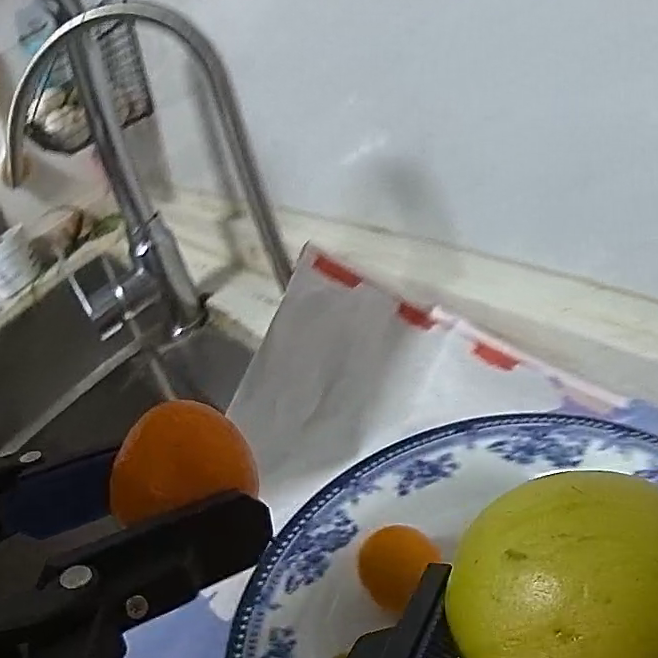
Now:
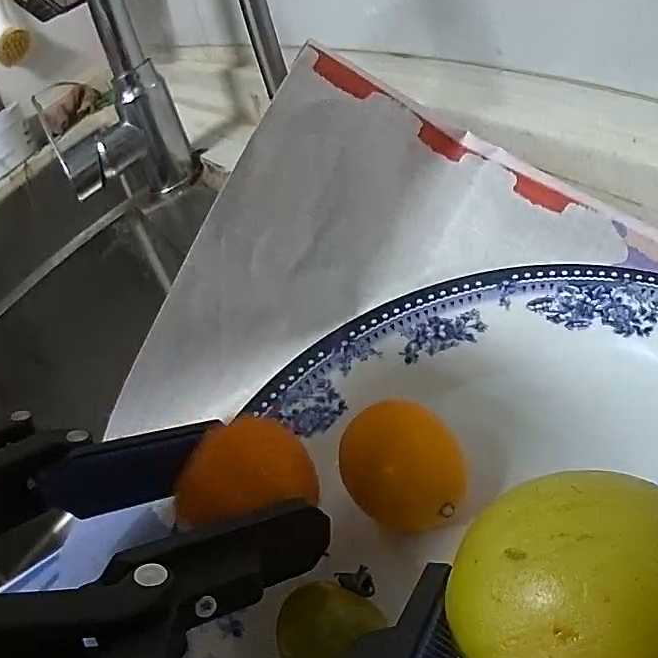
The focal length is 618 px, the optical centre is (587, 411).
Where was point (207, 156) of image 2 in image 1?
[212, 301]
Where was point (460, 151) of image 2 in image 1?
[430, 322]
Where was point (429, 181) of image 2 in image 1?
[408, 347]
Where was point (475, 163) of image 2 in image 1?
[442, 331]
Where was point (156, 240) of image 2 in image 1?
[171, 377]
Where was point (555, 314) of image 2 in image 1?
[509, 454]
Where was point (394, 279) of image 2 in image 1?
[386, 427]
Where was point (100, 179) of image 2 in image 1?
[120, 321]
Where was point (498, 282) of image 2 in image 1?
[465, 430]
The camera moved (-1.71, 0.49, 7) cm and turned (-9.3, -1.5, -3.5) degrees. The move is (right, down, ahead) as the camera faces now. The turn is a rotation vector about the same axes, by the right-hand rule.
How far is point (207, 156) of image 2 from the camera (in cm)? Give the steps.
Same point in image 1: (212, 301)
Lens distortion: too large to triangulate
Depth ≈ 37.2 cm
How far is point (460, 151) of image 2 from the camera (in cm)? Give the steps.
Same point in image 1: (430, 322)
Lens distortion: too large to triangulate
Depth ≈ 23.1 cm
